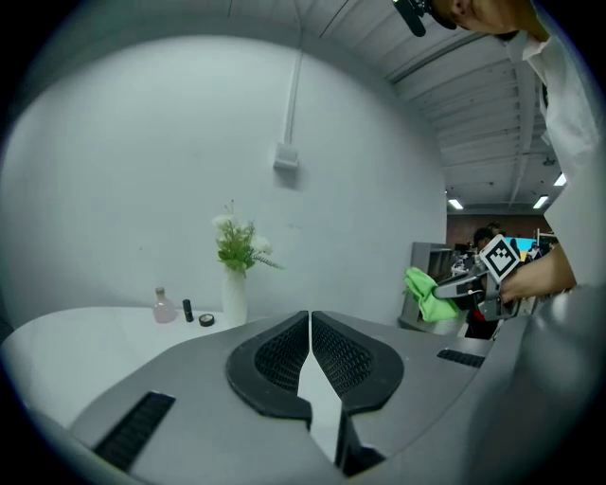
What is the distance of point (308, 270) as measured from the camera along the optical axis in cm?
59.6

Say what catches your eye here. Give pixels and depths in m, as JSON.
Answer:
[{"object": "green cloth", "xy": [428, 294], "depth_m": 0.249}]

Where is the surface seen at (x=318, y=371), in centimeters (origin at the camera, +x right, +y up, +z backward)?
(2.6, -28.9, -25.5)

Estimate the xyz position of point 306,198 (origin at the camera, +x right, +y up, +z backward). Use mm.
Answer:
(-3, 180, -572)

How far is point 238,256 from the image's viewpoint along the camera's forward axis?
34.5cm

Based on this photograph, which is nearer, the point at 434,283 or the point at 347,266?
the point at 434,283

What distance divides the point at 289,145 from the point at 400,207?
31.21 inches

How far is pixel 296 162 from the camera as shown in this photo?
50.0 centimetres

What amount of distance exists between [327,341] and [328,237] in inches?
21.86

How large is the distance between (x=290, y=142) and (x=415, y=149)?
46.34 inches

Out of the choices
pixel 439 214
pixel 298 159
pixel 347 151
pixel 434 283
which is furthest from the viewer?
pixel 439 214

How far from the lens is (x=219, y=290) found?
457mm

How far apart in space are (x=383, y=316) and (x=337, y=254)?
2.062 feet

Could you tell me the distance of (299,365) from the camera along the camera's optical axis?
0.085 meters

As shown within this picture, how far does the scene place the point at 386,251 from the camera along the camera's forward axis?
2.659 ft

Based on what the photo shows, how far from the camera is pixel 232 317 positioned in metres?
0.363

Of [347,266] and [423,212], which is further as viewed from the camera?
[423,212]

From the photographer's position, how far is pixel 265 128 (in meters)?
0.474
